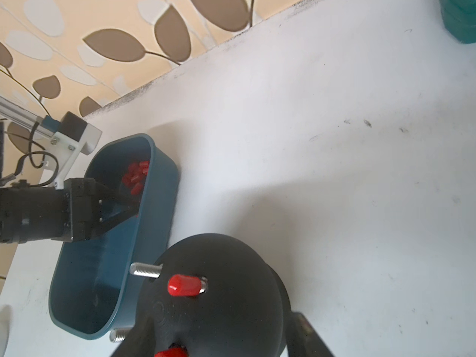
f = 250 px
**Question:** Should the hand be moved left or right to match up with the blue tray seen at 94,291?
Options: left | right
**Answer:** left

**Question:** hand lined up w/ the bare protruding screw seen at 149,270 to within 40 mm?
Options: No | Yes
**Answer:** No

**Question:** How far in front of the tool tip does the blue tray sit along the approach axis, ignoring sideways offset?
Options: 220 mm | 380 mm
**Answer:** 220 mm

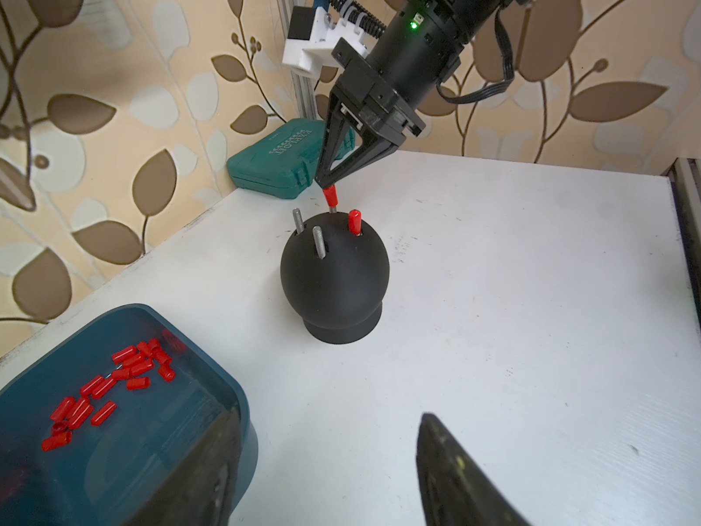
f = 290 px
**Question:** Should the hand be moved left or right to match up with the blue tray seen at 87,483?
Options: left | right
**Answer:** left

**Question:** How far in front of the tool tip does the blue tray sit along the approach axis, ignoring sideways offset?
Options: 49 mm | 90 mm
**Answer:** 90 mm

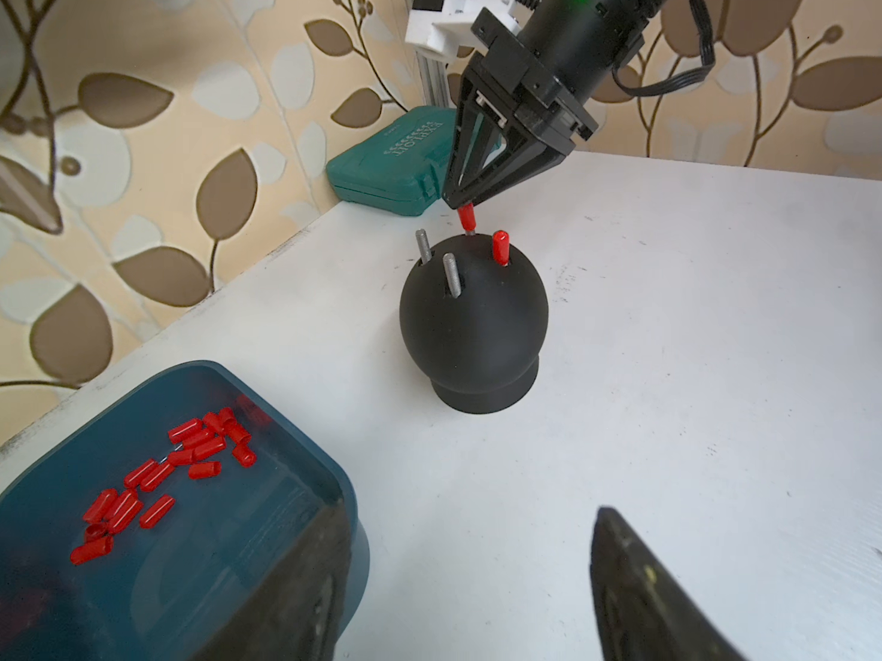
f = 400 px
**Question:** Should the hand be moved left or right to match up with the blue tray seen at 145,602?
Options: left | right
**Answer:** left

**Question:** How far in front of the tool tip does the blue tray sit along the approach axis, ignoring sideways offset?
Options: 47 mm | 25 mm | 90 mm
**Answer:** 90 mm

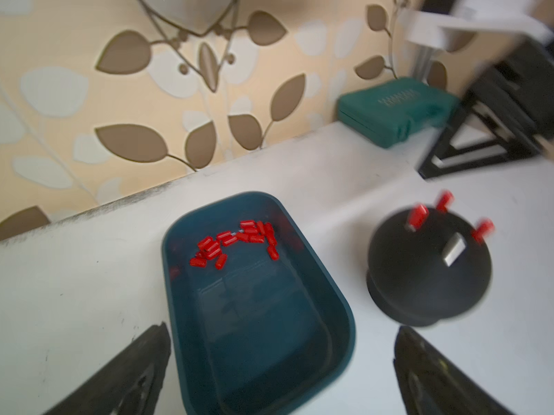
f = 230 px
**Question:** Should the hand be moved left or right to match up with the blue tray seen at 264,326?
Options: left | right
**Answer:** left

**Question:** How far in front of the tool tip does the blue tray sit along the approach axis, ignoring sideways offset?
Options: 61 mm | 127 mm
**Answer:** 127 mm

